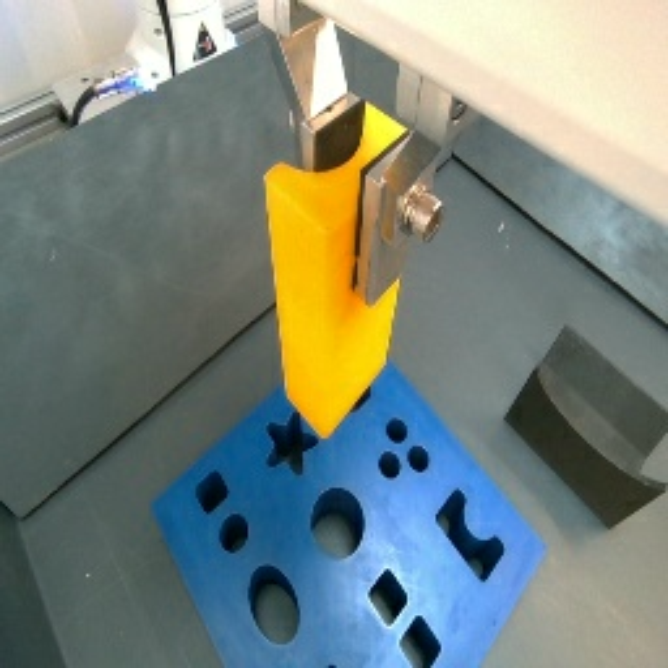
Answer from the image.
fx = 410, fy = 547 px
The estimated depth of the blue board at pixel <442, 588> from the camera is 309 millimeters.
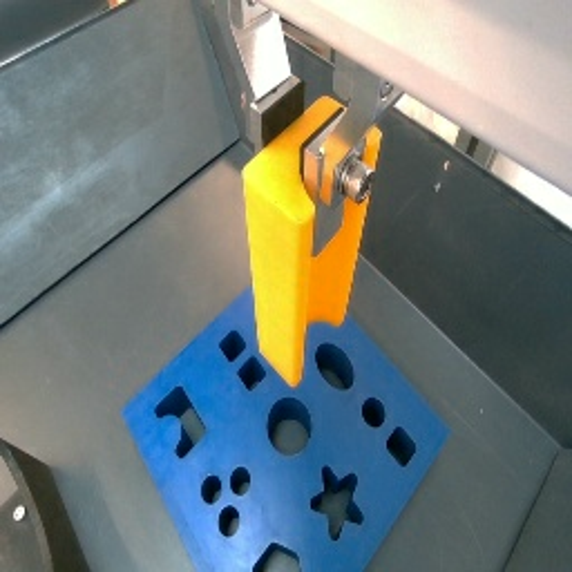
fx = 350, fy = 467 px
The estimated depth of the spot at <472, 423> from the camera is 377 millimeters.
